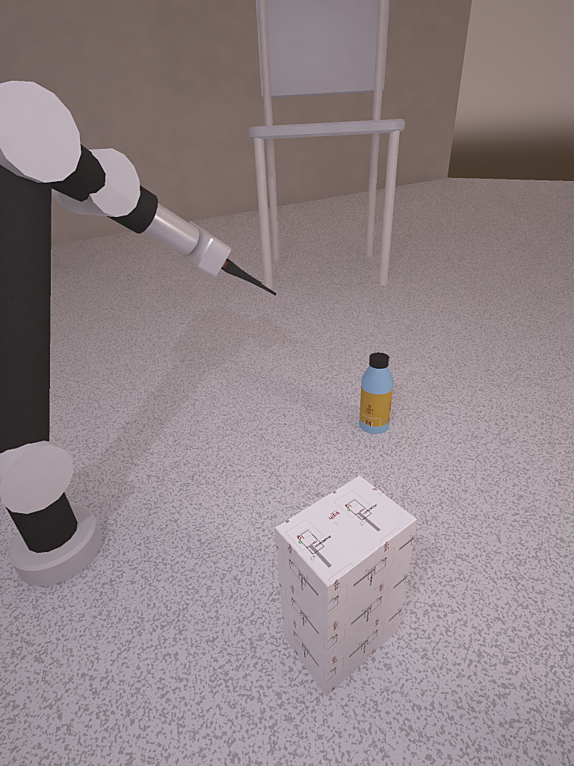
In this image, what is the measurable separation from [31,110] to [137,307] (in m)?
0.976

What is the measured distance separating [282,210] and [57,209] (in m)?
1.420

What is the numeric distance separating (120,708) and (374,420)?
0.475m

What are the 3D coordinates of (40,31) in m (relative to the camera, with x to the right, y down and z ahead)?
(-1.115, -1.589, 1.861)

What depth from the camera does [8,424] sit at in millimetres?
395

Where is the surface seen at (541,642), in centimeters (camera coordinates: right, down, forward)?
(24.3, 24.8, 39.2)

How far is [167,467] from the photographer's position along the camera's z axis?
0.629 meters

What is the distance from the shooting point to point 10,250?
35.7 cm

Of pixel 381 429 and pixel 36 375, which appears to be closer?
pixel 36 375

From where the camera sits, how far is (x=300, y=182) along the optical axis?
3145mm

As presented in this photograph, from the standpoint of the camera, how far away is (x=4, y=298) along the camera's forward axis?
36.6 cm

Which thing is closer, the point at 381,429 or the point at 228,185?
the point at 381,429

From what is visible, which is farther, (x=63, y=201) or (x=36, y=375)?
(x=63, y=201)

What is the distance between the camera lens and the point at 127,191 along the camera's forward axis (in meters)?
0.494

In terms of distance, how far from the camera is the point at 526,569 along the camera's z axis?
1.502 feet

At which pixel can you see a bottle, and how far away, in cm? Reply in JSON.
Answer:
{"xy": [376, 395], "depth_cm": 64.0}

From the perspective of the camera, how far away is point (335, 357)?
92.2 centimetres

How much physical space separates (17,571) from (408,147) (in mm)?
4408
